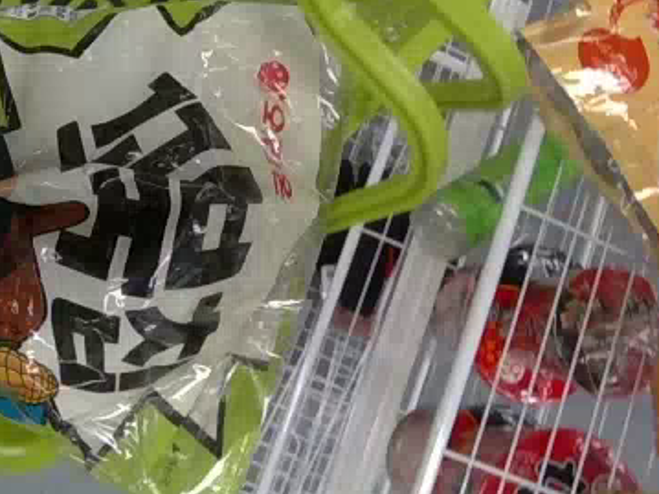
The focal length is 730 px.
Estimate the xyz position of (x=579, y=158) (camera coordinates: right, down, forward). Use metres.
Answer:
(0.159, -0.058, 0.480)

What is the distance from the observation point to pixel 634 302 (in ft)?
1.84

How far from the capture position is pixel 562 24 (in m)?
0.45

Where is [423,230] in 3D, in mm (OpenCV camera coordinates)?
(91, -18, 736)

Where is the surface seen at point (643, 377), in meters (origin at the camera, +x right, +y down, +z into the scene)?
(0.227, 0.094, 0.561)

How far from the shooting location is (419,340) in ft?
2.41

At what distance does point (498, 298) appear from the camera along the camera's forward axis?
635mm

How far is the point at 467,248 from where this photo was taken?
71.9cm

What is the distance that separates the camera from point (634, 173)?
17.72 inches

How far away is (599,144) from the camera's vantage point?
1.484 ft

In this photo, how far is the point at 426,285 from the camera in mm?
745

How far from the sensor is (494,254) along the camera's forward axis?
464mm
